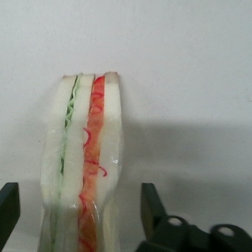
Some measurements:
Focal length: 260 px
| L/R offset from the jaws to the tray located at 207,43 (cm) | 9.8 right |
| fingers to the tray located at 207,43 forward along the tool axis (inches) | 2.5 |
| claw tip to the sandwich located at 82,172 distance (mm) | 17 |
